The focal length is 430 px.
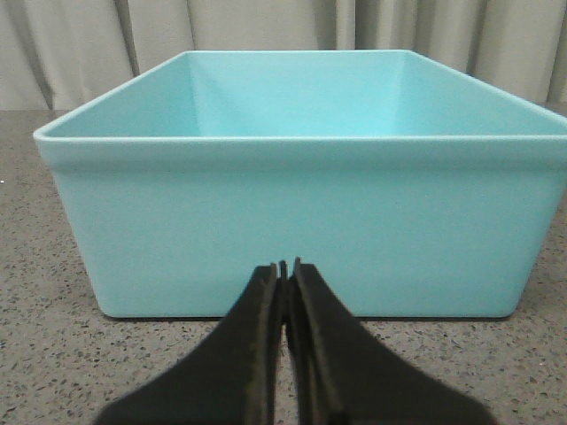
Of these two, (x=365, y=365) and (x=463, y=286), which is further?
(x=463, y=286)

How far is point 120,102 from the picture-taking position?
0.903ft

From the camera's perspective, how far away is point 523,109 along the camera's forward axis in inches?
9.18

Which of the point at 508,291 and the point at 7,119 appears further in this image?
the point at 7,119

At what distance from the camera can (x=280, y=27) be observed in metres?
0.620

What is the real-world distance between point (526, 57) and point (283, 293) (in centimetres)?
68.7

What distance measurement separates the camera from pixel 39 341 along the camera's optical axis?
217 mm

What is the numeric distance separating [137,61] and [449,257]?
0.551m

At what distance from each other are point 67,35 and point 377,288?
23.58 inches

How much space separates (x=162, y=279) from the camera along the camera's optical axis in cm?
21.5

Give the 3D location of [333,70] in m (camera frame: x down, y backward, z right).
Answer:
(-0.130, -0.463, 0.052)

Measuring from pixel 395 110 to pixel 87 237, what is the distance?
1.176 feet

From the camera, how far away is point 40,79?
0.655 metres

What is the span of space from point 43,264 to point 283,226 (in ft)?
0.577

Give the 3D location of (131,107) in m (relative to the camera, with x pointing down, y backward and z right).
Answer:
(-0.057, -0.293, -0.102)

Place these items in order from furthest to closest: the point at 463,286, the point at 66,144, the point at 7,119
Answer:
1. the point at 7,119
2. the point at 463,286
3. the point at 66,144

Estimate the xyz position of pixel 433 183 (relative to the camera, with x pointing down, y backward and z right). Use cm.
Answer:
(-0.4, -18.6, 6.4)

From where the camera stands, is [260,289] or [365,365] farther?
[260,289]

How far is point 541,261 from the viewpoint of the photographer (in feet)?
0.909

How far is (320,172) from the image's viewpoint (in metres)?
0.185

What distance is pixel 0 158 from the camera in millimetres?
467

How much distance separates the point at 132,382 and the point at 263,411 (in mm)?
153

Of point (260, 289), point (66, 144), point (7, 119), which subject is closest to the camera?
point (260, 289)
